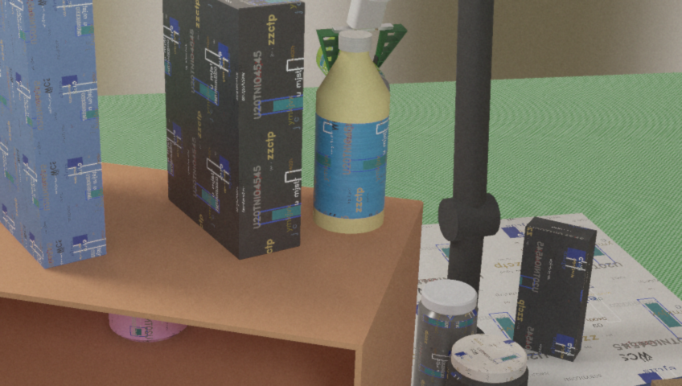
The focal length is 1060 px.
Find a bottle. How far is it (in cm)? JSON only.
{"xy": [351, 141], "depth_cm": 95.8}
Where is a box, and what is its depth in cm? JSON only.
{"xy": [554, 287], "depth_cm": 131.1}
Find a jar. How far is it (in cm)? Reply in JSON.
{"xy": [486, 362], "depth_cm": 112.9}
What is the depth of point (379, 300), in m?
0.872
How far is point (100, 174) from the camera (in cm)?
90.5
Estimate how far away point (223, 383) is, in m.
1.002
